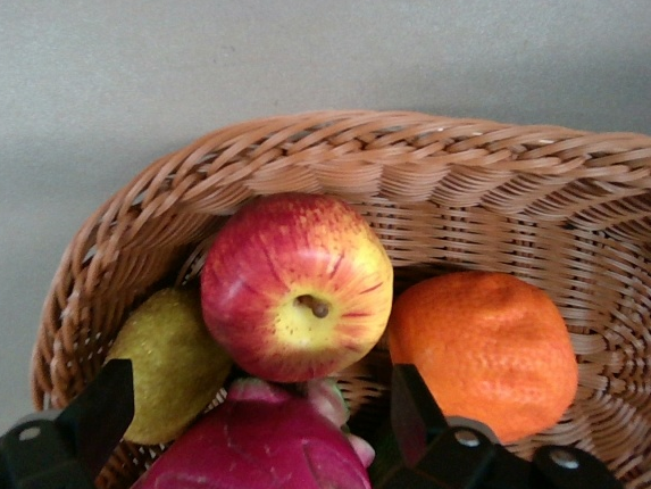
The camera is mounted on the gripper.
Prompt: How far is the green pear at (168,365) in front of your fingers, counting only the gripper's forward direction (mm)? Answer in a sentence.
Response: In the gripper's forward direction, the gap from the tips to the green pear at (168,365) measures 7 millimetres.

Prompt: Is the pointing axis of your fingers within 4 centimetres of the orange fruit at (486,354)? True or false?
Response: False.

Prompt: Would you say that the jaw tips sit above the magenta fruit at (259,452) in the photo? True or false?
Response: True.

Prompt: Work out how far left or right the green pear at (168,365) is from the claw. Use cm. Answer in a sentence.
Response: I need to move sideways to line up with the green pear at (168,365), and the move is 3.7 centimetres to the left.

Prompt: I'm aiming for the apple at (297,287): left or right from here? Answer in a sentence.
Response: Measured against the claw, the apple at (297,287) lies right.

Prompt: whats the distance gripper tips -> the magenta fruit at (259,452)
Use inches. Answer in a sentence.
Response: From the fingertips, the distance to the magenta fruit at (259,452) comes to 0.9 inches.

